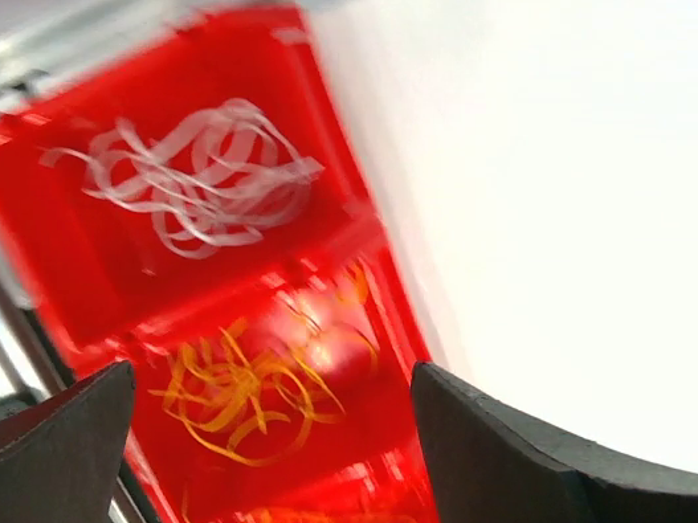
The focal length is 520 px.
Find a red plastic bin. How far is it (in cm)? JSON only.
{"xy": [98, 272], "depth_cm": 30.4}
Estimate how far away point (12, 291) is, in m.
0.330
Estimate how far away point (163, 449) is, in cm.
29.2
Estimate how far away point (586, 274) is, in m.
0.332
